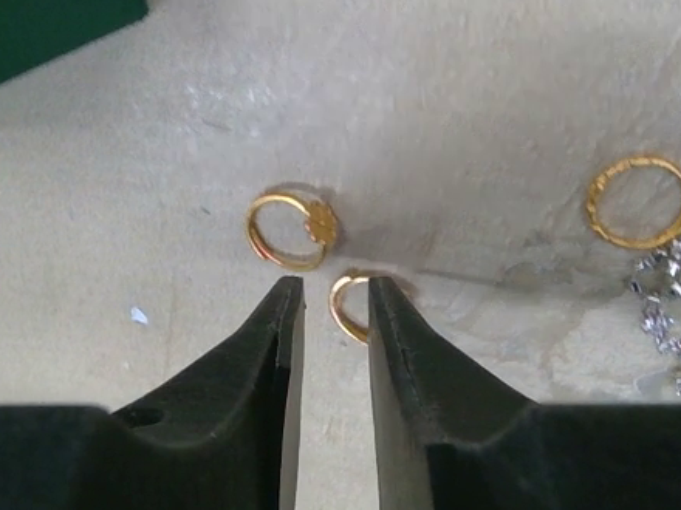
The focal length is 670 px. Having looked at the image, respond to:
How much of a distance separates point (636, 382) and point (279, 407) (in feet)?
0.324

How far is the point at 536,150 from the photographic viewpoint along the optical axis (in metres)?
0.137

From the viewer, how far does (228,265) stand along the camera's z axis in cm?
17.4

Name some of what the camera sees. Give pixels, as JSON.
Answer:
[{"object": "gold ring", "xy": [350, 303]}]

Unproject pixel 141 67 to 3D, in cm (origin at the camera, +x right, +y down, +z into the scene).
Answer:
(-4.5, -4.3, 15.0)

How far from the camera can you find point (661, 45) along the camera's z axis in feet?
0.395

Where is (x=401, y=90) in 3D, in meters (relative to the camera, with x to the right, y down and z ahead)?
(0.013, -0.034, 0.138)

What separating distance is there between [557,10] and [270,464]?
0.307ft

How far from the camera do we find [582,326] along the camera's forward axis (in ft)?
0.513

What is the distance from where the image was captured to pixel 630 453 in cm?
3.3

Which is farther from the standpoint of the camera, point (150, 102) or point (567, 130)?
point (150, 102)

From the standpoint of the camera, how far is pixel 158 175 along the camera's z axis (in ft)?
0.540

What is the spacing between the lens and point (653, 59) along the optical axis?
0.122 meters

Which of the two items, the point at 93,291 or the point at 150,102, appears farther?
the point at 93,291

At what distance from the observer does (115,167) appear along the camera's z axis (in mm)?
167

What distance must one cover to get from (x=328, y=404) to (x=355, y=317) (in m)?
0.033

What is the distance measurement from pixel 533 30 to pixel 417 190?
42 mm

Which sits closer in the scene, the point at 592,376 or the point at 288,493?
the point at 288,493
